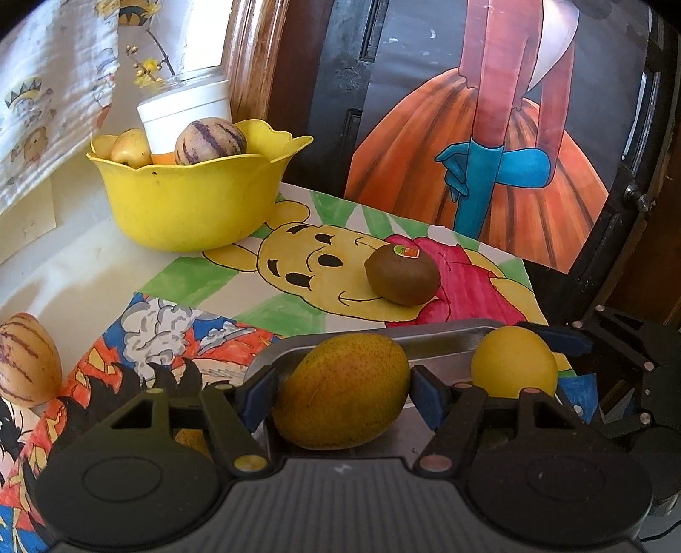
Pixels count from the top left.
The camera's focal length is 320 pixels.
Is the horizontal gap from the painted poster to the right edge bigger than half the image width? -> no
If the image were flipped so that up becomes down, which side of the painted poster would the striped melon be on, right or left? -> left
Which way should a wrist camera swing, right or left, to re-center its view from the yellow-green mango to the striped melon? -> left
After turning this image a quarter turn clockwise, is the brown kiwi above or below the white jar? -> below
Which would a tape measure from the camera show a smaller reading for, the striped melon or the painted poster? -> the striped melon
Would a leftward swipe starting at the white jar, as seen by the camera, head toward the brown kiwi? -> no
